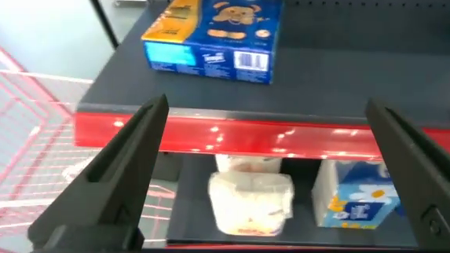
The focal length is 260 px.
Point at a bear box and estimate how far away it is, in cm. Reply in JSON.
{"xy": [212, 38], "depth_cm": 30.6}
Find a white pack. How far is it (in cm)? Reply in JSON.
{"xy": [250, 201], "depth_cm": 50.9}
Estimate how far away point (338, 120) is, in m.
0.290
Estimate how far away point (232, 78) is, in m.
0.327
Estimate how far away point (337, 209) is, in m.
0.545
